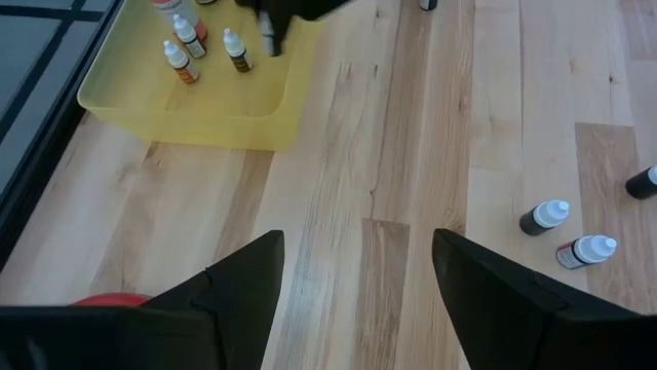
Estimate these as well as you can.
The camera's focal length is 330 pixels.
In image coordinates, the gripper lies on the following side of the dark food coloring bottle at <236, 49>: right.
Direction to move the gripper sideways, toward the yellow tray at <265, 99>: left.
